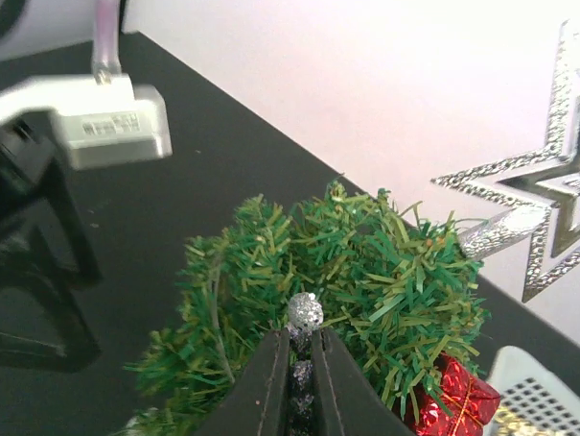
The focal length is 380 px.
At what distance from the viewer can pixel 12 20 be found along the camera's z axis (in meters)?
0.560

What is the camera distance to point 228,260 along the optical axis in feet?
0.661

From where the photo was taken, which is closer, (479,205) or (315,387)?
(315,387)

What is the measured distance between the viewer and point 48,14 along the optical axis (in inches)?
23.83

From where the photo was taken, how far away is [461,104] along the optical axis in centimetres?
56.5

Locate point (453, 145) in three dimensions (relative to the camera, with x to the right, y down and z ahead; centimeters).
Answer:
(26.4, -11.6, 60.1)

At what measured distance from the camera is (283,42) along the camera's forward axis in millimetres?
623

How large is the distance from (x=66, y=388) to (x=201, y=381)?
205mm

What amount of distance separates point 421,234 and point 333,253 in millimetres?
42

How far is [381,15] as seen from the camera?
1.788 feet

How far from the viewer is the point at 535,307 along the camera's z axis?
0.698 m

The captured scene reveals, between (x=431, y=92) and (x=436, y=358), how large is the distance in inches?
20.26

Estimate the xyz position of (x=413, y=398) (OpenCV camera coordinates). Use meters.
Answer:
(0.048, 0.069, 0.143)

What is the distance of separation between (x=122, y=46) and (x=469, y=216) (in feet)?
2.248

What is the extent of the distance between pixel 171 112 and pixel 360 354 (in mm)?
552

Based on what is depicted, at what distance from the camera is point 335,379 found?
0.221ft

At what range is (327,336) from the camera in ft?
0.276

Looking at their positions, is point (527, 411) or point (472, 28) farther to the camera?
point (472, 28)

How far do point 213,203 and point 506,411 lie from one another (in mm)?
457

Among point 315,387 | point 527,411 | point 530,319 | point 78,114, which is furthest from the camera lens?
point 530,319

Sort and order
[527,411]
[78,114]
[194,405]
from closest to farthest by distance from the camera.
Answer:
1. [78,114]
2. [194,405]
3. [527,411]

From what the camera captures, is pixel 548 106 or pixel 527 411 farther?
pixel 548 106

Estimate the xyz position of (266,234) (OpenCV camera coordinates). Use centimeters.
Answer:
(-1.2, 0.8, 19.0)
